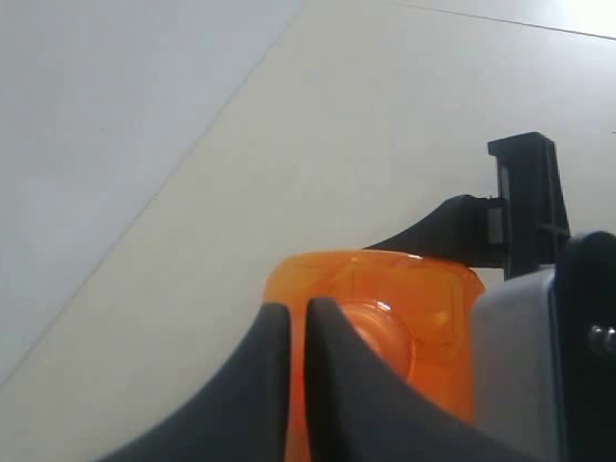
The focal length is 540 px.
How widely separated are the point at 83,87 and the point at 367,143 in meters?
0.253

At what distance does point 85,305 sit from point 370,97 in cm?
33.1

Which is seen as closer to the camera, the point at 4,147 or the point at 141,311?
the point at 4,147

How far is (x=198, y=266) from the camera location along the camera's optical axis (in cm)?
45.5

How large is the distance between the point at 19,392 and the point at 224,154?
264 millimetres

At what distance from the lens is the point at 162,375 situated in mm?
405

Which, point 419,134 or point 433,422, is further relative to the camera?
point 419,134

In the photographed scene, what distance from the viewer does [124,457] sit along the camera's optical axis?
0.065m

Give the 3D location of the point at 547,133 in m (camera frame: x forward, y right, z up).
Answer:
(0.501, 0.219, 0.089)

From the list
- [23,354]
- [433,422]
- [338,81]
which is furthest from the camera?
[338,81]

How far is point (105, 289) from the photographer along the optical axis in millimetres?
451

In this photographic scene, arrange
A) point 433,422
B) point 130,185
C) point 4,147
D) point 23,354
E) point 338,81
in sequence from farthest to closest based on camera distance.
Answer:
point 338,81, point 130,185, point 23,354, point 4,147, point 433,422

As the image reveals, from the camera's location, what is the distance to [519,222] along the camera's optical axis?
0.237m

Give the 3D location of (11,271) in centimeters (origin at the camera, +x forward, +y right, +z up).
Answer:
(40.3, -22.0, -3.0)

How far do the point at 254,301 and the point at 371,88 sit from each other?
261mm

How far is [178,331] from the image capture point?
0.423 m

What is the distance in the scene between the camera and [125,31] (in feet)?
1.388

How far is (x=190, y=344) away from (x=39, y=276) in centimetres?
13.5

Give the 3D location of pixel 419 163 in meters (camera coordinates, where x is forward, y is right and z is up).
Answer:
(0.496, 0.102, 0.062)

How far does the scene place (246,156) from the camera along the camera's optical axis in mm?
520

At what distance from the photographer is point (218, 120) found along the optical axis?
0.551 m

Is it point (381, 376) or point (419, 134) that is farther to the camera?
point (419, 134)

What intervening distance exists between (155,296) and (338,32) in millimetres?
363
